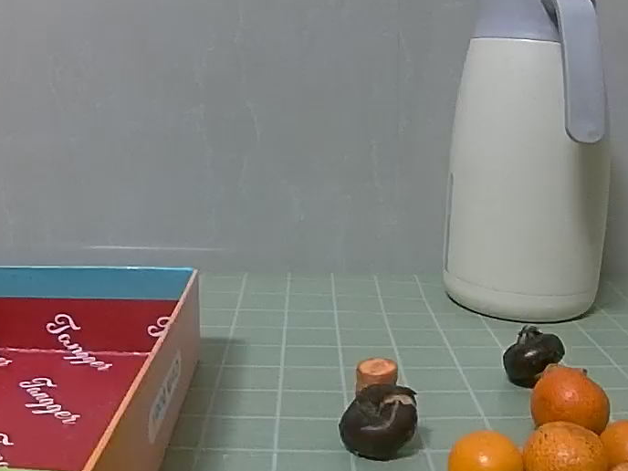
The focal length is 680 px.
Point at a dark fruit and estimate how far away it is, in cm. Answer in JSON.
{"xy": [534, 350], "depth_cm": 38.1}
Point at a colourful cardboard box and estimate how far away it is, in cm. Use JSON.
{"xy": [2, 387], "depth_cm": 36.7}
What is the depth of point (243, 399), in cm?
37.5
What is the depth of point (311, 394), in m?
0.383
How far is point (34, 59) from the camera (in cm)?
57.9
